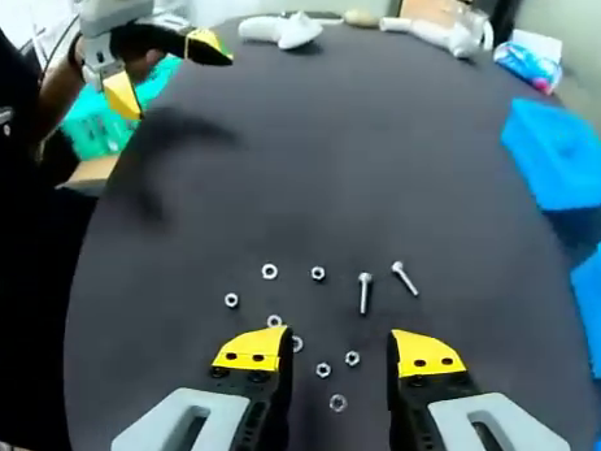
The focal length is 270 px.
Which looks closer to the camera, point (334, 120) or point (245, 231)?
point (245, 231)

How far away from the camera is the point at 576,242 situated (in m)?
0.17

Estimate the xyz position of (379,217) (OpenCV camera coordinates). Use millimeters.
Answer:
(57, -5, 192)

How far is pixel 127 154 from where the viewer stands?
0.23 m

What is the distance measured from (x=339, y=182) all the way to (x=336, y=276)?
76mm

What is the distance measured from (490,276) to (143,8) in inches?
15.19

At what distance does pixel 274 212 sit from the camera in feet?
0.64

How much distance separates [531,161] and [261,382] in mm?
290

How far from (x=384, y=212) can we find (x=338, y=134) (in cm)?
9.0

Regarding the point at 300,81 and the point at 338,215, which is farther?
the point at 300,81

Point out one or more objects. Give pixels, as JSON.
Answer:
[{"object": "green basket", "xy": [108, 121]}, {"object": "blue bins", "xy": [558, 151]}]

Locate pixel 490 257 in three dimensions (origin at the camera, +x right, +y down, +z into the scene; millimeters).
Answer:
(141, 28, 171)

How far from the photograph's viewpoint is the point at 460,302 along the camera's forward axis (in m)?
0.16

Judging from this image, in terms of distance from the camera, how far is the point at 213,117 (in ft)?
0.84

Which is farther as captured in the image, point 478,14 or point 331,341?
point 478,14

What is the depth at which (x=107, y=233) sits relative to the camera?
7.41 inches

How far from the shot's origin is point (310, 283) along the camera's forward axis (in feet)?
0.56

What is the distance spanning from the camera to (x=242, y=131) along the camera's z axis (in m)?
0.24
